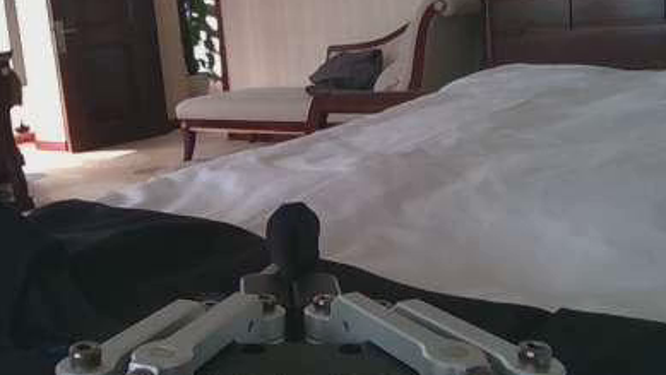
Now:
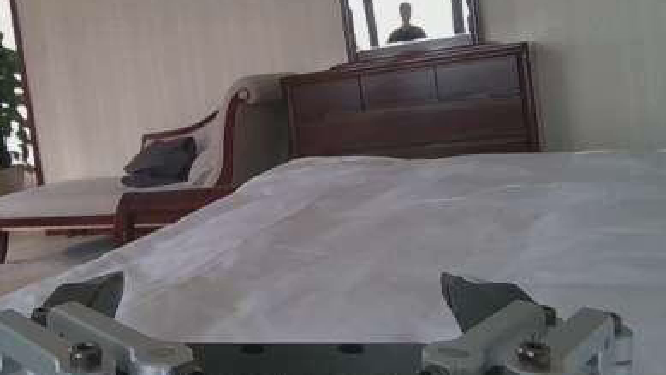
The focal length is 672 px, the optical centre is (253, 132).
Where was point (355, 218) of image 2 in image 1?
[582, 114]
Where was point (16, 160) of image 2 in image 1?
[203, 68]
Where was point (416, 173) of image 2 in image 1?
[649, 81]
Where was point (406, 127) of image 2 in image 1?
[621, 49]
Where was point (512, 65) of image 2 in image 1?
out of view
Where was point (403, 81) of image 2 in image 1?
out of view
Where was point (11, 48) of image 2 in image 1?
out of view
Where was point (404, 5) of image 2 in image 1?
out of view
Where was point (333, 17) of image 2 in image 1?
out of view
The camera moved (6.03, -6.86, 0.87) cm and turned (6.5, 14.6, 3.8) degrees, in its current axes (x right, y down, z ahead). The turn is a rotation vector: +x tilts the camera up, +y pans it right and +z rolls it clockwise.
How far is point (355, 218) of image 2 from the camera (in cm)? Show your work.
Match in image 1: (582, 114)
Lens distortion: small
Corrected for the turn = (582, 114) rotated by (-6.5, -14.6, -3.8) degrees = (391, 174)
Parallax in y = 174 - 218 = -44 px
Pixels from centre = 174 - 132 = 42 px
Depth = (focal length · move down - pixels from centre · move ahead) / parallax = (672 · (-6.86) - 42 · 0.87) / (-44) = (-4609.92 - 36.54) / (-44) = -4646.46 / (-44) = 105.6 cm
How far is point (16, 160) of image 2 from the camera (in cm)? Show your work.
Match in image 1: (203, 68)
Lens distortion: small
Corrected for the turn = (203, 68) rotated by (-6.5, -14.6, -3.8) degrees = (22, 153)
Parallax in y = 153 - 160 = -7 px, too small to triangulate
Depth by eye ≈ 550.0 cm
